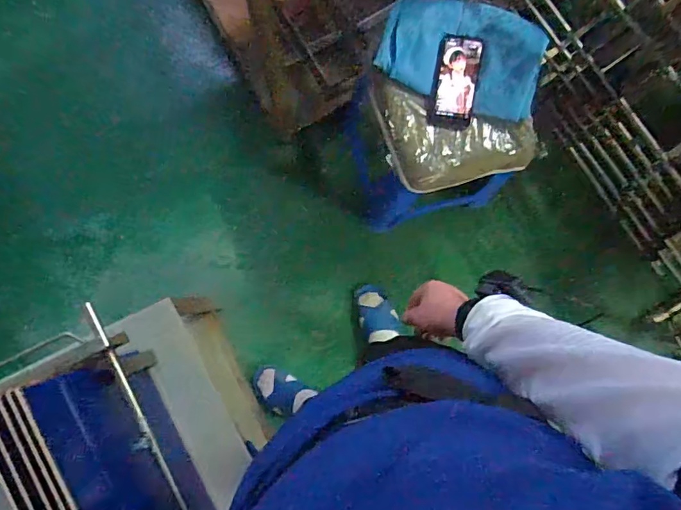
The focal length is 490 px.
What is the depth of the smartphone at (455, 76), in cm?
94.3
